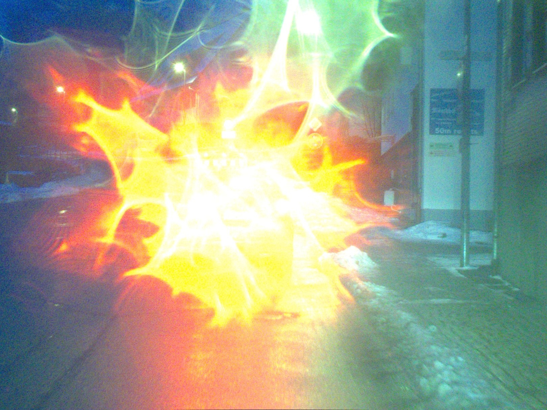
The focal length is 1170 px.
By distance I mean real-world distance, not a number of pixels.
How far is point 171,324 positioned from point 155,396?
12.9 feet

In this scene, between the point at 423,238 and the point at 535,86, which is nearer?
the point at 535,86

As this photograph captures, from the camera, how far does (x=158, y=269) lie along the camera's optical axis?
57.2 ft

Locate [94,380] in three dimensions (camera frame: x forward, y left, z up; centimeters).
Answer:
(899, 137, -134)

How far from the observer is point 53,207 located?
37.0m

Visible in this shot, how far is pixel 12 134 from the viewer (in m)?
77.5

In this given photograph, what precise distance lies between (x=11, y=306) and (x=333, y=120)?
3146 centimetres

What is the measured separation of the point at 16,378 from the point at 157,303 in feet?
16.8

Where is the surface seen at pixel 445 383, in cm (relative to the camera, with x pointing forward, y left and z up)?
(823, -121, -124)

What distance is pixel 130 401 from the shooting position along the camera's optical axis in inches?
323

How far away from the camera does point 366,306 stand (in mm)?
13644

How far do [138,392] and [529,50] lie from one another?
830 centimetres

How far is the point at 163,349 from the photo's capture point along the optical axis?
1062 centimetres

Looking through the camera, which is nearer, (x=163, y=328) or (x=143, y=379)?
(x=143, y=379)

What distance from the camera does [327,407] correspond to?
8.07 meters

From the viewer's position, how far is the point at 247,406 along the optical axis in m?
8.19

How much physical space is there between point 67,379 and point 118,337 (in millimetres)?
2244

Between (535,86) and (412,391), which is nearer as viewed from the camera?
(412,391)

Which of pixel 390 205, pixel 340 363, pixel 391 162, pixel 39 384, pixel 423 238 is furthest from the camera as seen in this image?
pixel 391 162

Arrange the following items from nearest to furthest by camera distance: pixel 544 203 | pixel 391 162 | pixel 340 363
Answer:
pixel 340 363 → pixel 544 203 → pixel 391 162

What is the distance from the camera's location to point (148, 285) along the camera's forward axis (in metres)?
17.0

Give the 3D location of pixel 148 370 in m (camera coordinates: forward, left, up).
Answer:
(9.59, 1.02, -1.35)

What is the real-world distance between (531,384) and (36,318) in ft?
20.3
